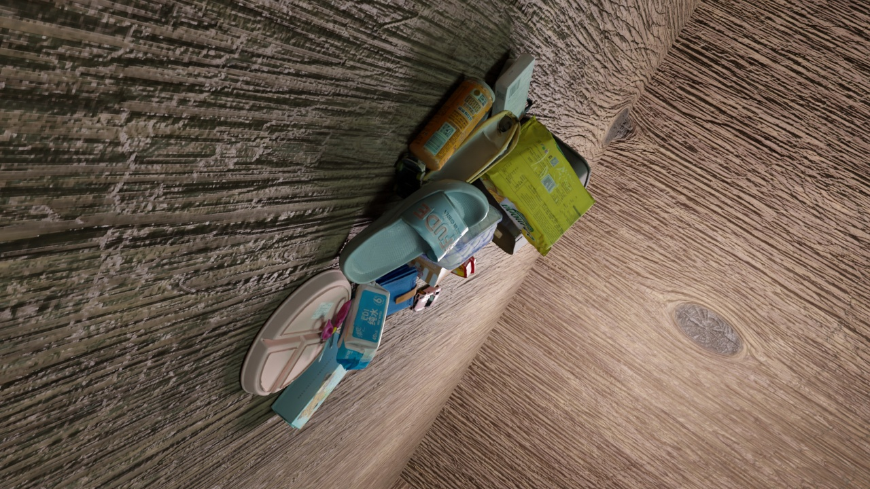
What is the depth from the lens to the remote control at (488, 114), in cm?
110.4
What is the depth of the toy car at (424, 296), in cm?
150.8
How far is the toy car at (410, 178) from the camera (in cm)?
94.0
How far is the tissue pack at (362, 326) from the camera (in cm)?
105.3
